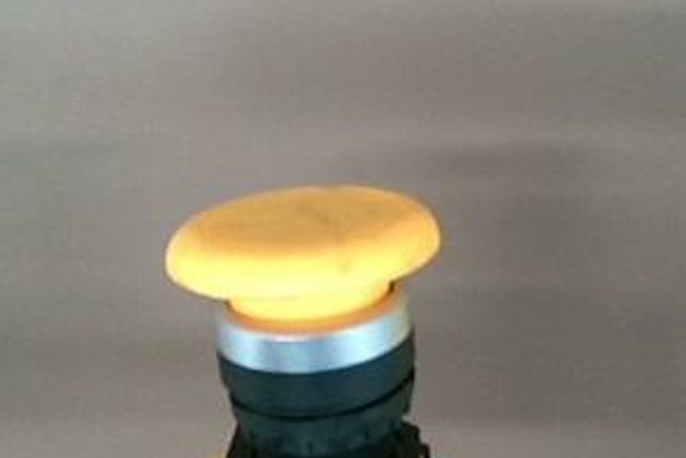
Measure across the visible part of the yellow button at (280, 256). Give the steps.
Actual span ≈ 4.0 cm
Endpoints: (166, 256), (431, 256)
Span in the image = 431 − 166 = 265 px
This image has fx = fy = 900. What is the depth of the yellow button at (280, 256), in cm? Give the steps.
Distance from the camera = focal length × actual span / span in the image = 900 × 4.0 / 265 = 13.6 cm
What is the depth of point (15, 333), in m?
0.25
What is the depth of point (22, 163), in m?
0.24
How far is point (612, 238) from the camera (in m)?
0.25
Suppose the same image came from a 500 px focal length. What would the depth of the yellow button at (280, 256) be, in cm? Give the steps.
Distance from the camera = focal length × actual span / span in the image = 500 × 4.0 / 265 = 7.5 cm
